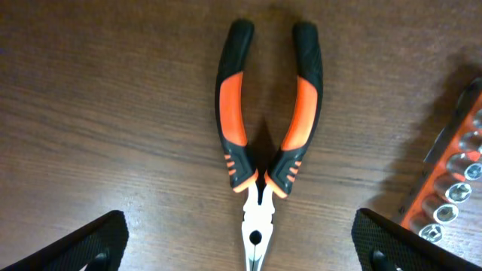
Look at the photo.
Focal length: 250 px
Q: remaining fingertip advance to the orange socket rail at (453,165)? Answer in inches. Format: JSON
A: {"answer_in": 1.4}
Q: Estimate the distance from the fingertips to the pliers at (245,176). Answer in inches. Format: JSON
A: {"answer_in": 1.6}
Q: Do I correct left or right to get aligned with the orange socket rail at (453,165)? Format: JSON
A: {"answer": "right"}
